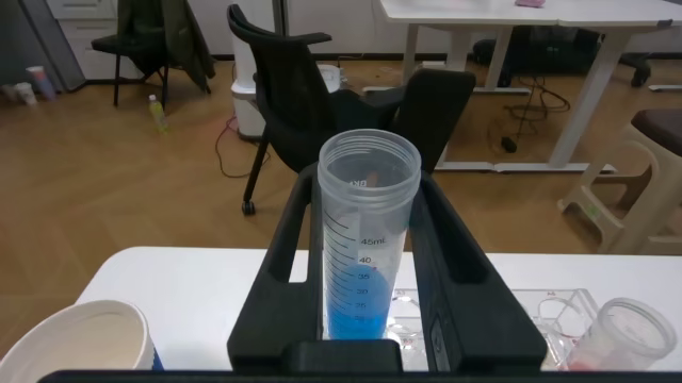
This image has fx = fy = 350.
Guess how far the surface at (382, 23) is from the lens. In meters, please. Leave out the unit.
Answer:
2.838
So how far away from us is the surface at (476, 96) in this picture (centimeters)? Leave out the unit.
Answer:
235.4
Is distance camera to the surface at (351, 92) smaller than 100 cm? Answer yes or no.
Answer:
no
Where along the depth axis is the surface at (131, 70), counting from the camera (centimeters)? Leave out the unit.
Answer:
248.5
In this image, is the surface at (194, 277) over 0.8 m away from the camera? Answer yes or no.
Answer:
no
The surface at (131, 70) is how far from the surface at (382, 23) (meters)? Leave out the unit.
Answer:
1.969
